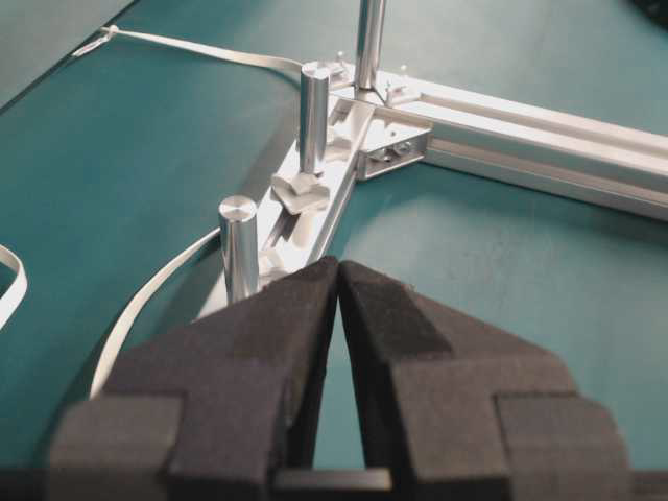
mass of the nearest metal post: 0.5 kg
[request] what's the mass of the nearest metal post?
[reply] the nearest metal post has a mass of 0.5 kg.
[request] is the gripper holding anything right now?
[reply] nothing that i can see
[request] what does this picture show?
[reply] a dark gripper with its jaws together is in front of a silver metal frame with upright metal posts on a green surface.
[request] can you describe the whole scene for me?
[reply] silver metal rails are joined at a corner on a dark green surface, with shiny round posts standing up from them. a pale strap or cord runs along the left side. the dark jaws of a gripper come in from the bottom of the view.
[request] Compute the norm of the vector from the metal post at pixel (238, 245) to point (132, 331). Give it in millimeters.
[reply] 101 mm
